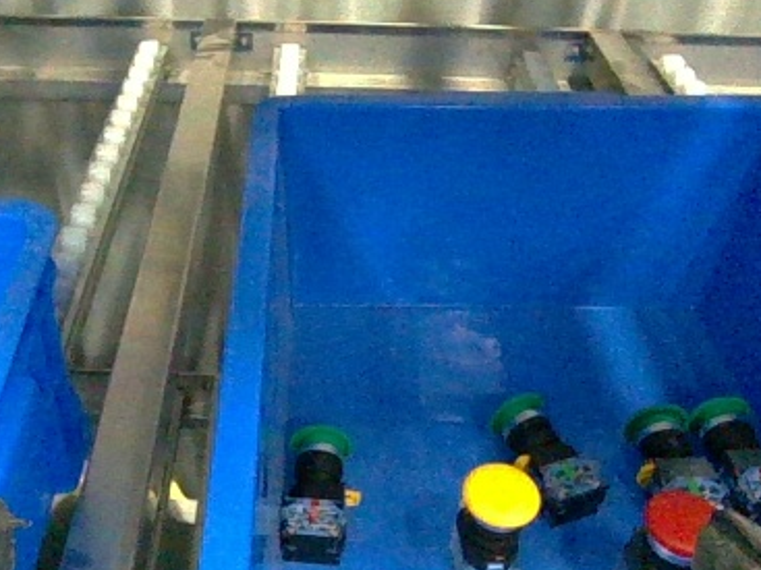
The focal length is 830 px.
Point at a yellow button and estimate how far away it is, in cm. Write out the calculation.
Location: (498, 498)
Opposite edges: (473, 469), (528, 523)
Size in pixels = sqrt((528 - 473)^2 + (523 - 469)^2) = 77 px
True size ≈ 3.8 cm
Distance from the camera = focal length * true size / size in pixels = 830 * 3.8 / 77 = 41.0 cm
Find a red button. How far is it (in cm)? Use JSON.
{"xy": [679, 525], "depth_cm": 39.7}
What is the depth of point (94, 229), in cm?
72.1
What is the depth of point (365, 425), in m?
0.558
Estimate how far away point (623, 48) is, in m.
0.941
